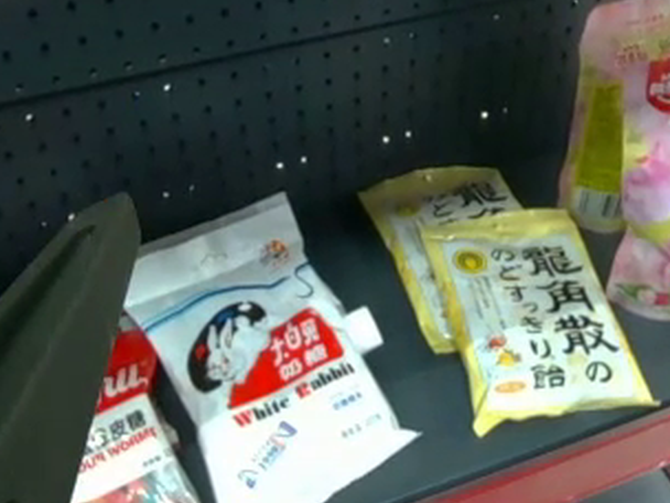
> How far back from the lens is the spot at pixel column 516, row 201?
0.657 meters.
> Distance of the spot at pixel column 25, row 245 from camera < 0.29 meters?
No.
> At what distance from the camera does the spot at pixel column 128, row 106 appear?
0.546 meters.
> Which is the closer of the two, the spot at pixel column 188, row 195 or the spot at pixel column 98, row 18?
The spot at pixel column 98, row 18.
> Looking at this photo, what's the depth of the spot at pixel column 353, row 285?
0.590 meters.
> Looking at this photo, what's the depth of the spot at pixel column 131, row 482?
0.454 meters.
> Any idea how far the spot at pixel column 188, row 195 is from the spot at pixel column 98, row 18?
0.161 meters.
